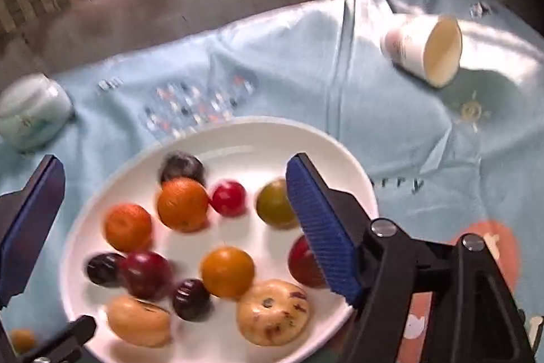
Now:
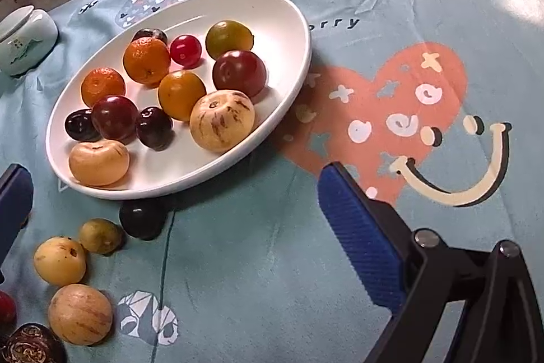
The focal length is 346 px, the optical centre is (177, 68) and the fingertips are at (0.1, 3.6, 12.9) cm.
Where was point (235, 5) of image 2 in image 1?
[286, 144]
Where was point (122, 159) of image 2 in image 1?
[159, 332]
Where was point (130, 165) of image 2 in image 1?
[165, 336]
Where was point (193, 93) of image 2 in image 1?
[242, 277]
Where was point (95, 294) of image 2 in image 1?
out of view
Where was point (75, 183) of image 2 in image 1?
[100, 347]
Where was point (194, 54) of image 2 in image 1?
[239, 205]
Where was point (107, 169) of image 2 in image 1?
[141, 335]
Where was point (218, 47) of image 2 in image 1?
[271, 213]
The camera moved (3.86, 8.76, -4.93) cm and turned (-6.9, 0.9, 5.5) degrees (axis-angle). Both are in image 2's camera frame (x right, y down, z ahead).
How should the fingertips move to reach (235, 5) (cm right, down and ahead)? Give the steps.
Same point in image 1: (286, 144)
Lens distortion: small
With the camera's turn undone = (286, 144) rotated by (6.9, -0.9, -5.5) degrees = (283, 91)
Shift in y = 91 - 5 = 86 px
Pixels from centre = 91 - 68 = 23 px
Depth = (focal length * move down - pixels from centre * move ahead) / shift = (346 * 8.76 - 23 * (-4.93)) / 86 = (3030.96 - (-113.39)) / 86 = 3144.35 / 86 = 36.6 cm
Right of the camera ≈ 6.2 cm
Down from the camera ≈ -6.8 cm
From the fingertips = (right, down, depth) - fingertips = (6.2, -6.8, 36.6) - (0.1, 3.6, 12.9) = (6.1, -10.4, 23.7) cm
Between the fingers? no
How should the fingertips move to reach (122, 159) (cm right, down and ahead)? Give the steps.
Same point in image 1: (159, 332)
Lens distortion: too large to triangulate
Estimated depth ≈ 24.5 cm
Right of the camera ≈ -4.0 cm
Down from the camera ≈ 6.7 cm
From the fingertips = (right, down, depth) - fingertips = (-4.0, 6.7, 24.5) - (0.1, 3.6, 12.9) = (-4.1, 3.1, 11.6) cm
Between the fingers? no
